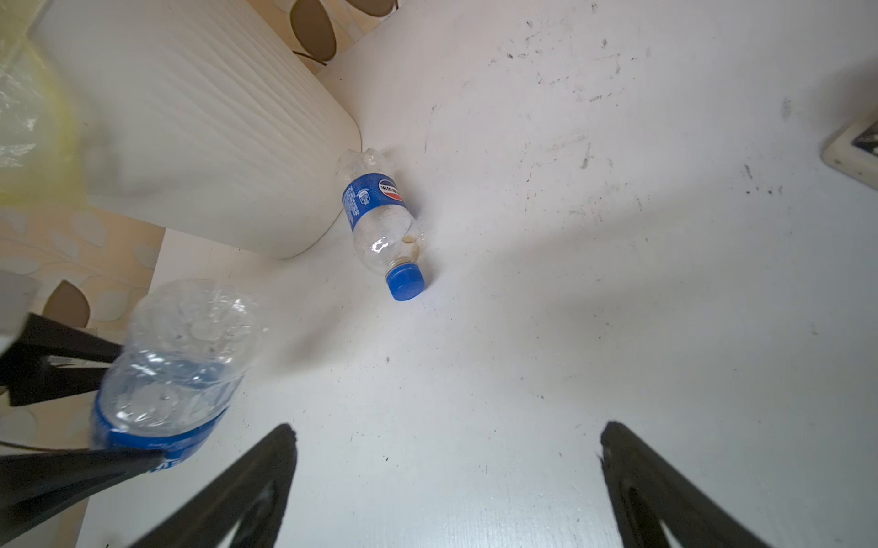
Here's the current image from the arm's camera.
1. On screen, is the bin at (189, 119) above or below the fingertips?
Above
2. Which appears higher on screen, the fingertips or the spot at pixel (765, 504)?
The fingertips
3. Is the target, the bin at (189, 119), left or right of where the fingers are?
Left
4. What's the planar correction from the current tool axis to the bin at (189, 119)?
Left: 207 mm and up: 78 mm
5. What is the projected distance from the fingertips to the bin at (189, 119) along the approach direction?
203 mm
